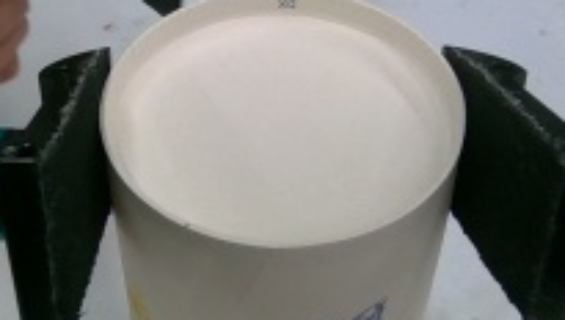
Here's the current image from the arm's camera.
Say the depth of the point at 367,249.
8.2 cm
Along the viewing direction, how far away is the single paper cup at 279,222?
8.2 cm
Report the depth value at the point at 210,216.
8.2 cm
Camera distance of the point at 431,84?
9.8 cm
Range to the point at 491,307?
27.0 cm
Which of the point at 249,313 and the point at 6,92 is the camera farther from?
The point at 6,92
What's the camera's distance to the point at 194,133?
9.1 cm
